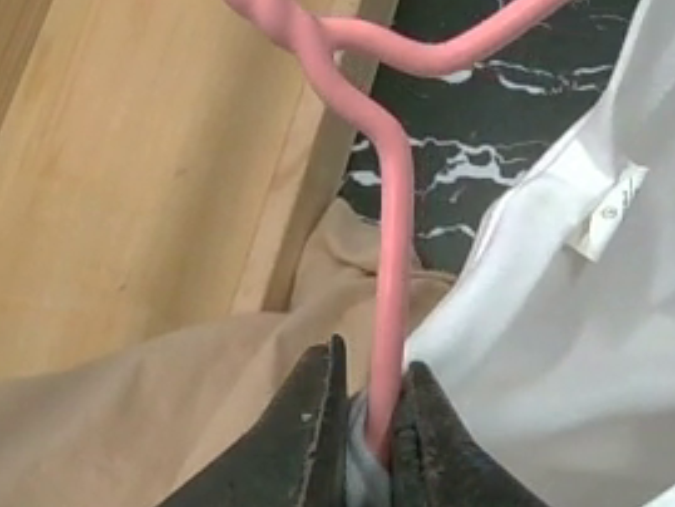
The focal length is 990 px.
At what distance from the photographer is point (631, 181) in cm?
19.3

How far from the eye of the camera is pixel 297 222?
0.503 metres

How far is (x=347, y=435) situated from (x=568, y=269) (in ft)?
0.290

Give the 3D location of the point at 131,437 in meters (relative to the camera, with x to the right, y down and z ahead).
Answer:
(-0.089, 0.080, 0.432)

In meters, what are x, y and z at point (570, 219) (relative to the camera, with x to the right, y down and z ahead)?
(0.045, -0.007, 0.189)

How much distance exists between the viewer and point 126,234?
567 mm

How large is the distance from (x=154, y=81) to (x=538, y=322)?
448 mm

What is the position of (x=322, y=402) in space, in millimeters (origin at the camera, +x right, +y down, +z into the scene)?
(-2, 18, 120)

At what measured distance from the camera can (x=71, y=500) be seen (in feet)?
1.318

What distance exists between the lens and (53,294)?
0.568m

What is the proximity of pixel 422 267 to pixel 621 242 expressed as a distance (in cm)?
32.3

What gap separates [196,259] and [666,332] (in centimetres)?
37.8

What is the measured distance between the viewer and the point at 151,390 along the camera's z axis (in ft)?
1.465

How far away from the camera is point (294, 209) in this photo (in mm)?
497

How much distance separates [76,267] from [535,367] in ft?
1.388

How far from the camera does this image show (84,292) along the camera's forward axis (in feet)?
1.848

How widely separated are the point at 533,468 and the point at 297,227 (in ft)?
1.063

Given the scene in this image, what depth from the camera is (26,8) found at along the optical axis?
61.3 cm
